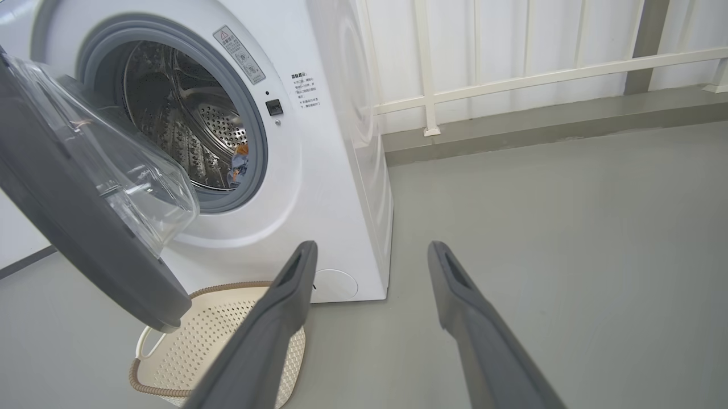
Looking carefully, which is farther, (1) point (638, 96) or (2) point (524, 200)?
(1) point (638, 96)

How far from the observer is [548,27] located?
86.5cm

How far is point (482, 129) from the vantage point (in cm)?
99.6

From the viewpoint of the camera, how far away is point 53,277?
105.6 centimetres

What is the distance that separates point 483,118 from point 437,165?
264 millimetres

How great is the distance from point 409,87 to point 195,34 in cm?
75.4

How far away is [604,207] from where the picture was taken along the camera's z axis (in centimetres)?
65.2

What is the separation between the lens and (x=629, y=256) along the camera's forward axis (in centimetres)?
52.5

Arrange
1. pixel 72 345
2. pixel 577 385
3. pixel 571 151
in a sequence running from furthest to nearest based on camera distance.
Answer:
1. pixel 571 151
2. pixel 72 345
3. pixel 577 385

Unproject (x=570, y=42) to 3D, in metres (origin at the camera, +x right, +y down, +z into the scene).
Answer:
(0.673, -0.520, 0.880)

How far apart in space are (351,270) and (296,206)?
166 mm

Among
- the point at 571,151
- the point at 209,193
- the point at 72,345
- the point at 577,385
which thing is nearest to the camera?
the point at 577,385

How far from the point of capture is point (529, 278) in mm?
546

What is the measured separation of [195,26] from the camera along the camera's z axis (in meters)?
0.352

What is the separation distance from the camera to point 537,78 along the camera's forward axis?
91.6cm

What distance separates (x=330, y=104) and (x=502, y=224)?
1.781 feet

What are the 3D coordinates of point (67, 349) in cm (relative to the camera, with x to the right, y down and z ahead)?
(-78.9, 39.4, 69.5)

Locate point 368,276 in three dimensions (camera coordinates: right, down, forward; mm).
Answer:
(9, 145, 537)

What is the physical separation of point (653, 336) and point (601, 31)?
93.2cm

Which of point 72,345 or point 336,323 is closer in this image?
point 336,323

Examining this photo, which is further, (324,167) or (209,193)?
(209,193)

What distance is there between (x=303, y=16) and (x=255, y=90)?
124mm

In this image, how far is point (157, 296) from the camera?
0.836 feet
